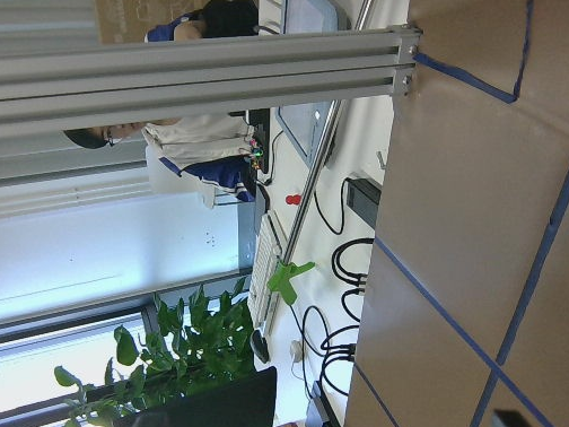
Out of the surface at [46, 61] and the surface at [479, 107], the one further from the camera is the surface at [479, 107].
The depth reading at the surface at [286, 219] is 1.20 meters.
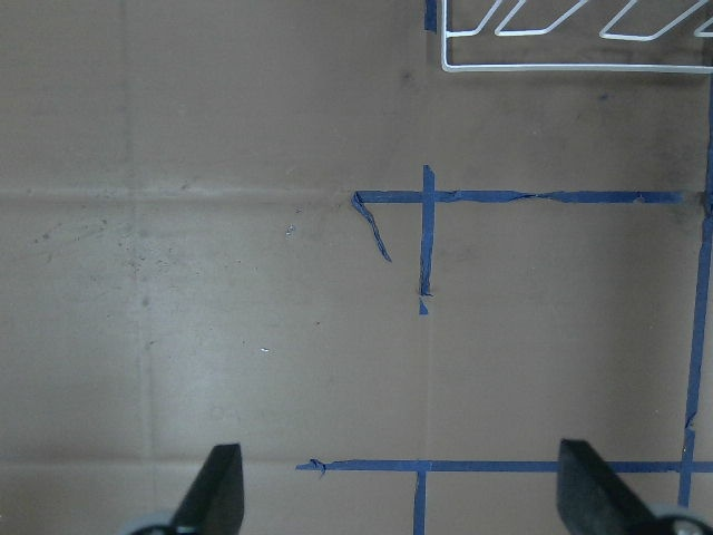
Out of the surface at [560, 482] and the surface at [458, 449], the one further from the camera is the surface at [458, 449].
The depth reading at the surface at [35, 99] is 0.43 meters.
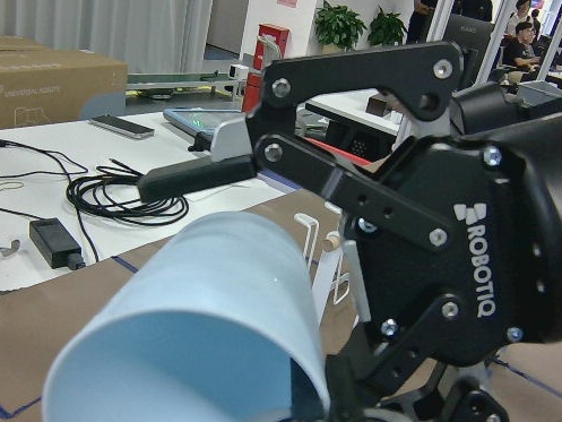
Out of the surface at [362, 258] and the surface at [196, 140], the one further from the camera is the surface at [196, 140].
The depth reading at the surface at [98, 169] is 1.13 meters.
